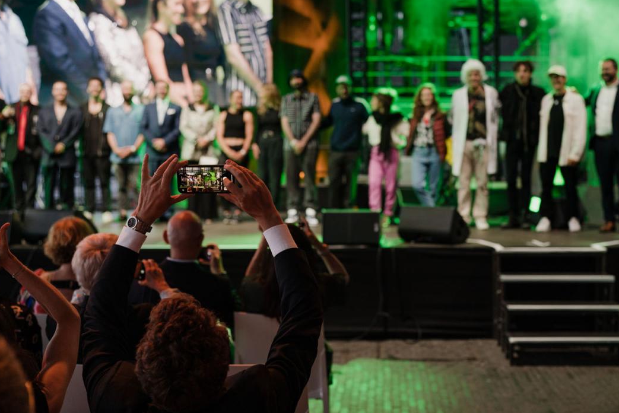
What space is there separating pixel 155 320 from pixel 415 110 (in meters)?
6.45

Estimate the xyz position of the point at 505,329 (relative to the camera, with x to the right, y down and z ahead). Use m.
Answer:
(1.43, 0.90, 5.74)

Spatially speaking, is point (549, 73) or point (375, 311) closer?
point (375, 311)

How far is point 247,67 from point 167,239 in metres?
7.18

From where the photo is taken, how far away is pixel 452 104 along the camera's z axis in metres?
7.72

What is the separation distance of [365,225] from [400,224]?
388 millimetres

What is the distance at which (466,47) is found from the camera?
15.8m

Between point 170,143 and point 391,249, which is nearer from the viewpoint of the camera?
point 391,249

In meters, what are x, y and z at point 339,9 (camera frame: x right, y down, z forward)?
(0.45, -2.98, 11.94)

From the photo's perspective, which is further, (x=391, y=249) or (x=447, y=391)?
(x=391, y=249)

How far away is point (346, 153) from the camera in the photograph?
8328 mm

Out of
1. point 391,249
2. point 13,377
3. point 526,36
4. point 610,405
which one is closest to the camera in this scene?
point 13,377

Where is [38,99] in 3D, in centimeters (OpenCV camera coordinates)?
(-362, -143, 1064)

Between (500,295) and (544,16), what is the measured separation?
329 inches

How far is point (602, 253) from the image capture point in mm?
6009

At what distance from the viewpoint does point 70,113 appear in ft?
28.0

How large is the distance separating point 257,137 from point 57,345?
679 centimetres

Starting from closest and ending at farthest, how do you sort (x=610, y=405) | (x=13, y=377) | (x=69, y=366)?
(x=13, y=377)
(x=69, y=366)
(x=610, y=405)

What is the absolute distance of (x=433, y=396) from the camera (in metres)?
4.87

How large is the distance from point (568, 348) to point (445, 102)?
27.0 ft

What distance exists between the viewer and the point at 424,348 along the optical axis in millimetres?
5978

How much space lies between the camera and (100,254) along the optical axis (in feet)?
10.1

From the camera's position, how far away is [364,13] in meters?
10.7
